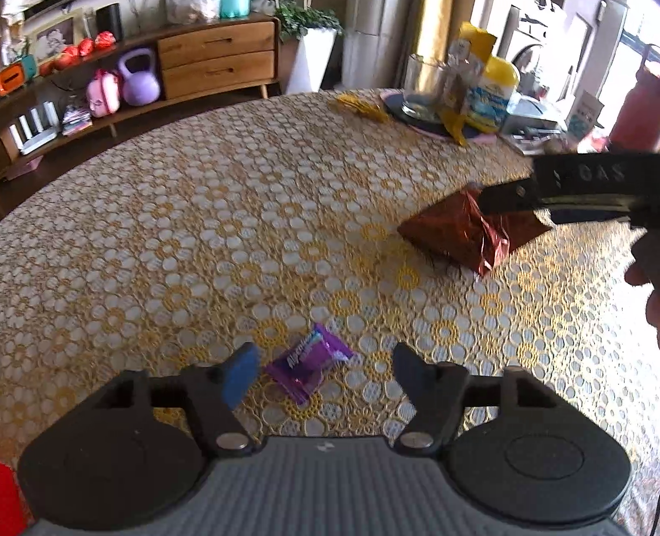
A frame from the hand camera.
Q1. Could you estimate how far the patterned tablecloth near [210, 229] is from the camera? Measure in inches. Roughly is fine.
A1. around 9 in

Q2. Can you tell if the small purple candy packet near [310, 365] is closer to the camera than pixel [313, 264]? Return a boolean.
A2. true

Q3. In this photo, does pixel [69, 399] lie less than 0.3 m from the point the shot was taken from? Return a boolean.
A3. true

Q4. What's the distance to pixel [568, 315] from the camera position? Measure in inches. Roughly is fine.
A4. around 8 in

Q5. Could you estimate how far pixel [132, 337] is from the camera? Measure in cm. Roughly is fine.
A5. around 17 cm

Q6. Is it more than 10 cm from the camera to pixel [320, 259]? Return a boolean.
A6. true

